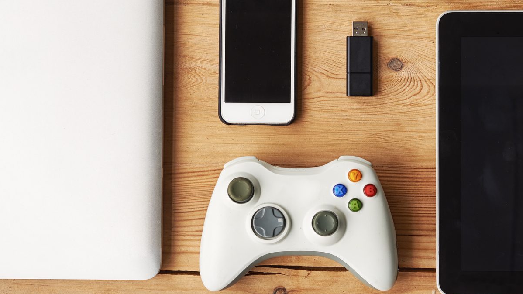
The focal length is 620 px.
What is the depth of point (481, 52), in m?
0.499
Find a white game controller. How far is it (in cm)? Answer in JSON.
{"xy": [297, 220], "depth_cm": 48.7}
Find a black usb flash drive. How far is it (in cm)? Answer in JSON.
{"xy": [360, 61], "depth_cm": 51.0}
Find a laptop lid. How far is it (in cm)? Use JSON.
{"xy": [3, 54], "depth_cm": 49.8}
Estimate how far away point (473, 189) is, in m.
0.499
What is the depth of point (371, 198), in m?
0.485
